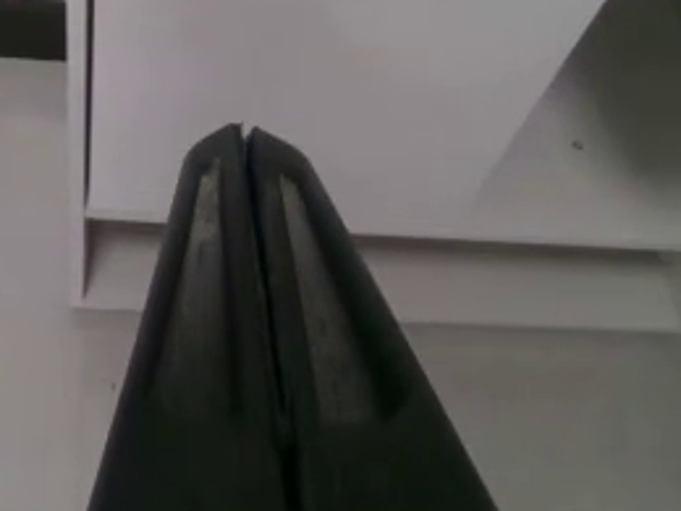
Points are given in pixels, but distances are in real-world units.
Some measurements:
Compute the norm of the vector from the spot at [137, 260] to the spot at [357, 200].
0.200 m
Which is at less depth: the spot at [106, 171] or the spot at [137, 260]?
The spot at [106, 171]
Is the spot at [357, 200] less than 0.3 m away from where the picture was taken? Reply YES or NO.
NO
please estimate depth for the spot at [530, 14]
0.437 m
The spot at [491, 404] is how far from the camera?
0.707 m
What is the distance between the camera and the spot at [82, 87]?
0.424 m
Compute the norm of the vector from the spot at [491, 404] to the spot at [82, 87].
0.424 m
